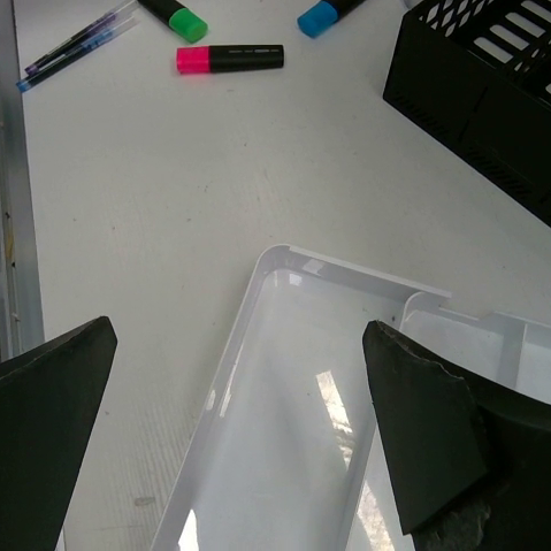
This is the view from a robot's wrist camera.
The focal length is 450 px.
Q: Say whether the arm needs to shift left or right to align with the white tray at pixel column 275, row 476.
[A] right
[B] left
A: A
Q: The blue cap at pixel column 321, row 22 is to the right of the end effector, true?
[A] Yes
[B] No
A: A
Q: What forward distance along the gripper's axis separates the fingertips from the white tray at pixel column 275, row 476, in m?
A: 0.008 m
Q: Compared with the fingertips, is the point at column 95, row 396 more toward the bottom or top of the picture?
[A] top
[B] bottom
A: B
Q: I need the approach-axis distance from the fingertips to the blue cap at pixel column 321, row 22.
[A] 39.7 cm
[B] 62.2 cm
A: A
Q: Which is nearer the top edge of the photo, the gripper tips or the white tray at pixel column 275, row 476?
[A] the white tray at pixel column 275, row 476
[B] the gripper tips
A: B
